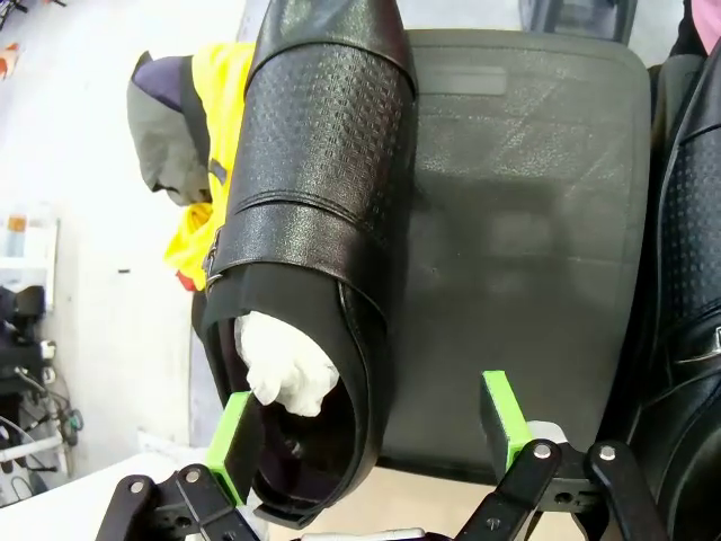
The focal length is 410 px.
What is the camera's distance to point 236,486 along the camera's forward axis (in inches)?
4.07

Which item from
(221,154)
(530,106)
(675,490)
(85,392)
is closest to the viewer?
(675,490)

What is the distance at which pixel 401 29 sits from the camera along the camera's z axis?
161 millimetres

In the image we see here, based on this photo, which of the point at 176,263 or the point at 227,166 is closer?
the point at 227,166

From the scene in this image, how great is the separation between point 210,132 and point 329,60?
0.485 metres

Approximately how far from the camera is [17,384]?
4.965 ft

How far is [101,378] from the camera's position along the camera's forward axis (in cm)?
162.7

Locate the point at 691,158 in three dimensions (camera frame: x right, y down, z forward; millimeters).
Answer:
(143, -52, 133)

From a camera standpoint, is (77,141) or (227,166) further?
(77,141)

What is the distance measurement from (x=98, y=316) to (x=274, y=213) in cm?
193.7

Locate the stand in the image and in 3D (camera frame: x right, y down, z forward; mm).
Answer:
(530, 225), at (80, -25, 185)

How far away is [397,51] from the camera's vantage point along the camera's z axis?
6.12 inches

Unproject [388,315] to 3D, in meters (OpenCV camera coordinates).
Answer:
(0.009, 0.014, 0.153)

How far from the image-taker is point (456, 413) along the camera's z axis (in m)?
0.224

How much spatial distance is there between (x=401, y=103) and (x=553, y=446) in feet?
0.451

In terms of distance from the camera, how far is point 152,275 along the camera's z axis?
4.925 feet

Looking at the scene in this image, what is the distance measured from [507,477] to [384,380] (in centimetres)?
7.3

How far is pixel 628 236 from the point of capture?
0.556 feet
